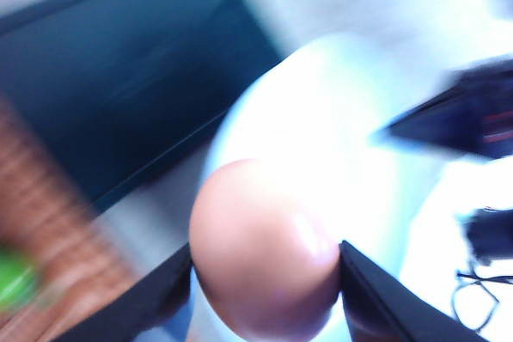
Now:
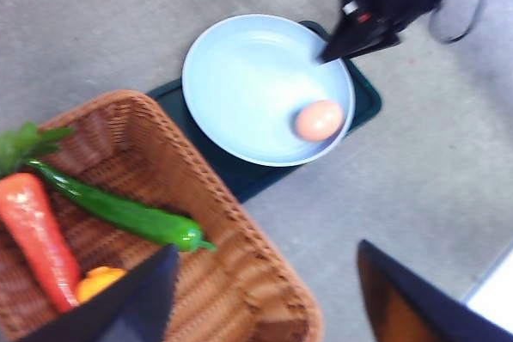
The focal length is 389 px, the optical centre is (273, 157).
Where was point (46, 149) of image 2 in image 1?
out of view
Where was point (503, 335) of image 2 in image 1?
on the gripper
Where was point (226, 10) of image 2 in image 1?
out of view
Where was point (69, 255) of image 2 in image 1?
out of view
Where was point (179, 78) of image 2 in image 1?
out of view
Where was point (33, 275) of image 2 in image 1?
out of view
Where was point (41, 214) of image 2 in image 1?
out of view
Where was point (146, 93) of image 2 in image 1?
out of view
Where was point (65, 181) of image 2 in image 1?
out of view
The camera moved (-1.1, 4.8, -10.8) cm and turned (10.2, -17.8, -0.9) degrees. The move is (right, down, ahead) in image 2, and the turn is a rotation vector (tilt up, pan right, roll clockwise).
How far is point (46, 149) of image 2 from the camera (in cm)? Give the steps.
In image 1: out of view, so can't triangulate
Depth by eye ≈ 34.4 cm
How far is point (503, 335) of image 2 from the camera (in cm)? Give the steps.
In image 1: it moves with the camera, so can't triangulate
Depth by eye ≈ 7.4 cm
